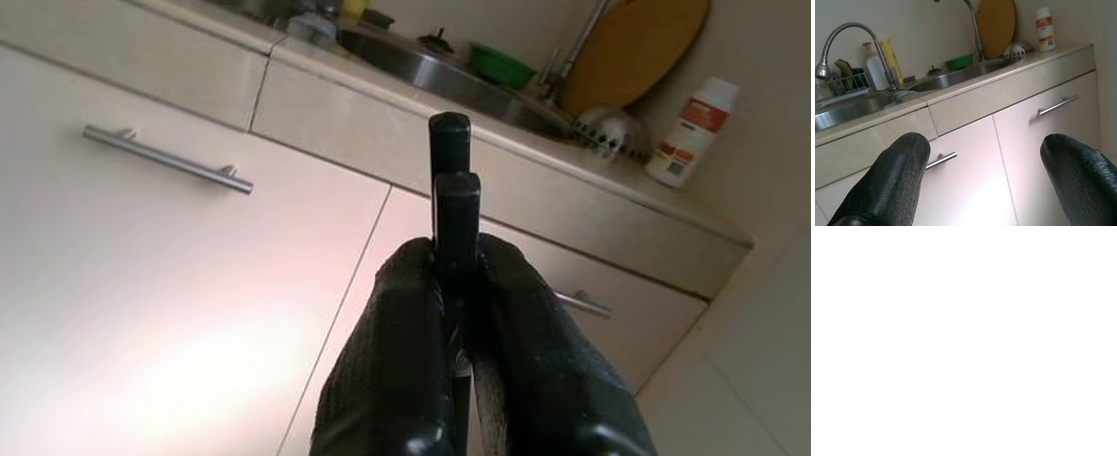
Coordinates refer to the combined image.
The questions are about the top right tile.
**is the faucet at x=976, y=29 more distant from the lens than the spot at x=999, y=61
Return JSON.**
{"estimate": true}

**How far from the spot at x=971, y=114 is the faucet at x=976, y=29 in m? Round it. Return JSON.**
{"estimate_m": 0.62}

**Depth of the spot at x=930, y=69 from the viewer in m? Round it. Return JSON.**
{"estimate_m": 1.02}

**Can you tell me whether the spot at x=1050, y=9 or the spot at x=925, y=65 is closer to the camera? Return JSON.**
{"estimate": "spot at x=1050, y=9"}

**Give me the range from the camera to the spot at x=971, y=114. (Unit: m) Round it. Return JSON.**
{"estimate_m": 0.50}

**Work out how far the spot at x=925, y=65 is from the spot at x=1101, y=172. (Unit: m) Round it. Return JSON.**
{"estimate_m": 0.99}

